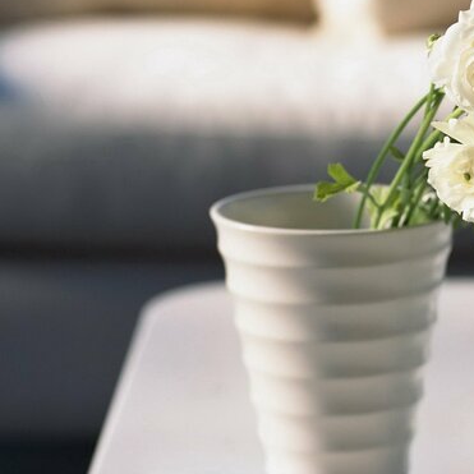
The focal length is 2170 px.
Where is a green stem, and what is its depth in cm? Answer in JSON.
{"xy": [385, 153], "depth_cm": 116.8}
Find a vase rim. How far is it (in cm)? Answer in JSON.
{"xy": [297, 230], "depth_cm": 116.2}
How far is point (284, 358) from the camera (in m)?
1.178
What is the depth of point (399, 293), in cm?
117.4
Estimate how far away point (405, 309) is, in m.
1.180
